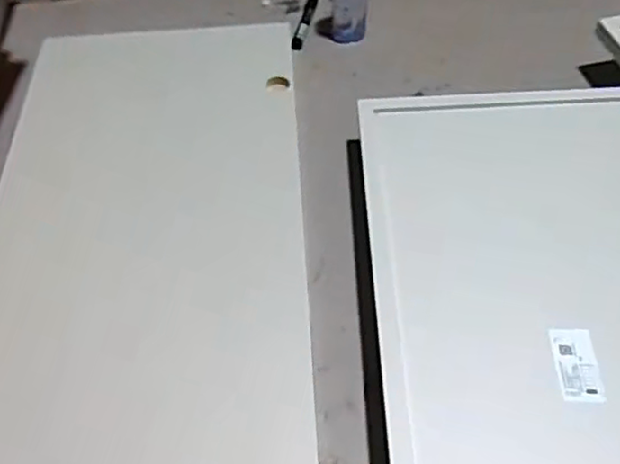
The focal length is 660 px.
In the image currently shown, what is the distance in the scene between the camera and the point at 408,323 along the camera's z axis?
794 mm

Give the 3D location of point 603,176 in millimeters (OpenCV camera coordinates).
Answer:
(338, -63, 755)

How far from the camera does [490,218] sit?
784mm

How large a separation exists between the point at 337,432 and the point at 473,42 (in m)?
0.639

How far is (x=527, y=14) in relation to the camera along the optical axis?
985mm

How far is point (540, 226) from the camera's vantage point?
0.765 m

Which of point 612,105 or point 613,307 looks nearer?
point 613,307

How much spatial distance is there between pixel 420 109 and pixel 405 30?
237 millimetres

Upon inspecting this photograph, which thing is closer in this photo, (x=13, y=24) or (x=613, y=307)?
(x=613, y=307)

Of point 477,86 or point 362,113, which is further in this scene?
point 477,86

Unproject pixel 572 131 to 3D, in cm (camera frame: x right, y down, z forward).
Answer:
(31.5, -12.0, 78.9)

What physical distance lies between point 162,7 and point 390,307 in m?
0.670

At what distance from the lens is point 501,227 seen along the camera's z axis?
77.9 cm

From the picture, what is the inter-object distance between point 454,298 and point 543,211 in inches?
5.70

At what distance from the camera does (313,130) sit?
0.877 m

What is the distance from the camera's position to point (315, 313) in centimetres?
72.1

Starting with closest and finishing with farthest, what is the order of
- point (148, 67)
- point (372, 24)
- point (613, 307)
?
point (613, 307)
point (148, 67)
point (372, 24)

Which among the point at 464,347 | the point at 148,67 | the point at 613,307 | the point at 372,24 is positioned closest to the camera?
the point at 613,307

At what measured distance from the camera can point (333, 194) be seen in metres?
0.825

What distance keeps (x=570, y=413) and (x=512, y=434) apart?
0.069 metres

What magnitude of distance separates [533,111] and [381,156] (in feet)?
0.648

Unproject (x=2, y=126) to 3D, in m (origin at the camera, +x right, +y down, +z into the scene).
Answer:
(-0.425, -0.146, 0.919)

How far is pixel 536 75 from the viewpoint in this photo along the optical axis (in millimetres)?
955
